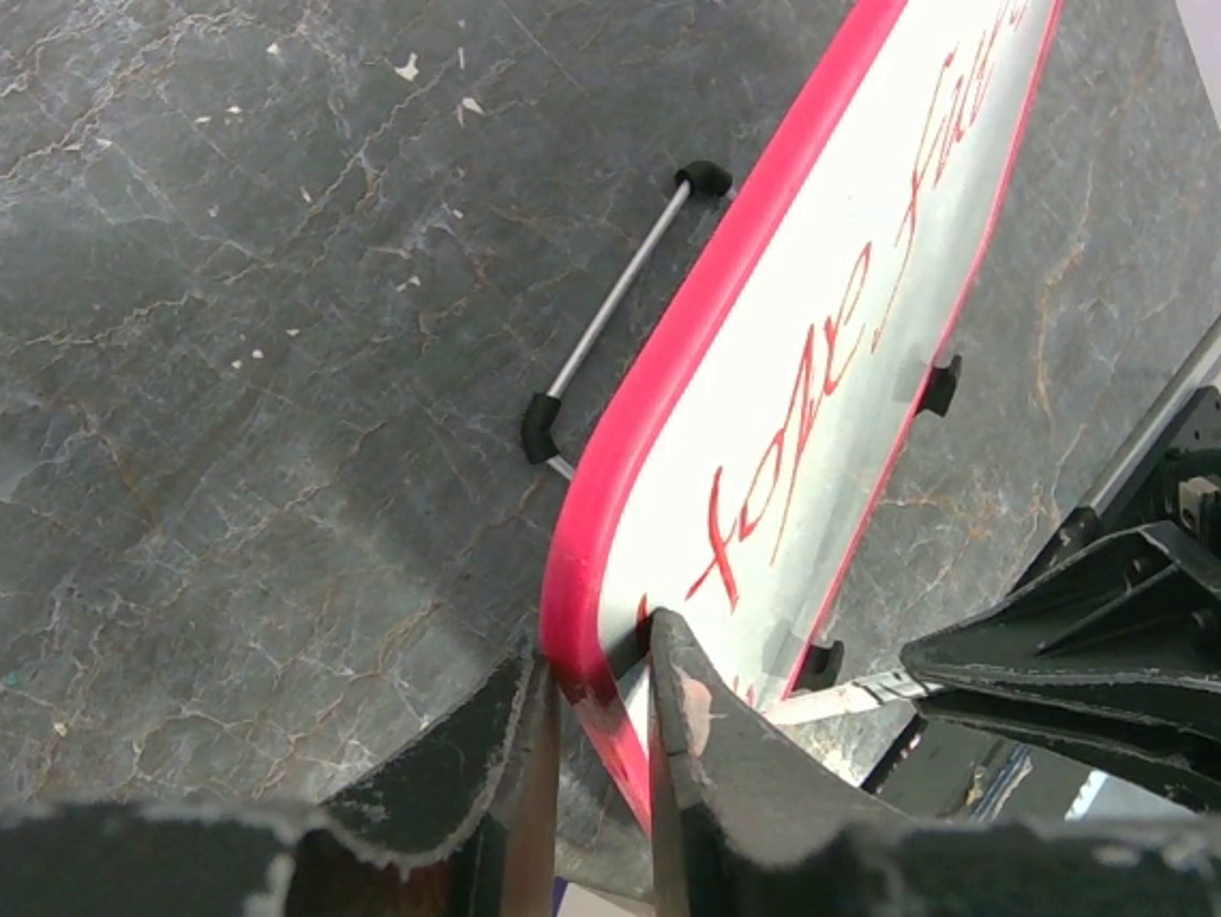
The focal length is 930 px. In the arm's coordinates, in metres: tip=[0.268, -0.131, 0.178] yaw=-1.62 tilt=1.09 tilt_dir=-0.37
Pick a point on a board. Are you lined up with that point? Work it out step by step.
Board: at (658, 504)
Spot straight below the gripper: (324, 631)
Error right in the image ≈ -0.007 m (measured parallel to the ground, though from here the point appears right of the landing spot)
Error up in the image ≈ 0.018 m
Image right, in the arm's axes = (cos(yaw), sin(yaw)) = (cos(-1.62), sin(-1.62)) = (-0.049, -0.999)
Image up, in the arm's axes = (-sin(yaw), cos(yaw)) = (0.999, -0.049)
Move = error right × image right + error up × image up = -0.007 × (-0.049, -0.999) + 0.018 × (0.999, -0.049) = (0.018, 0.006) m
Target = tip + move = (0.268, -0.131) + (0.018, 0.006) = (0.286, -0.125) m
Distance to move = √(0.018² + 0.006²) = 0.019 m
Lined up (within 0.02 m)? 0.019 < 0.02, so yes
